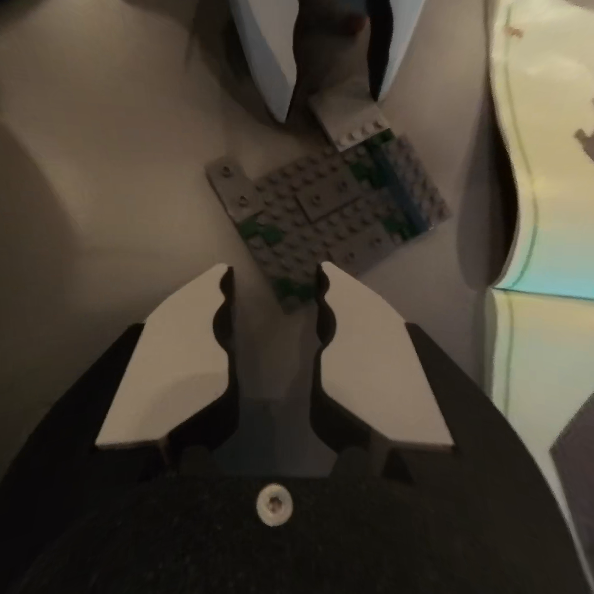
3D distance between point (367,297) and point (406,447) (cm):
5.1
distance point (129,190) to point (167,137) (cm):
3.2
distance from camera to point (406,447) (cm):
6.4
point (66,355) camera range (cm):
12.7
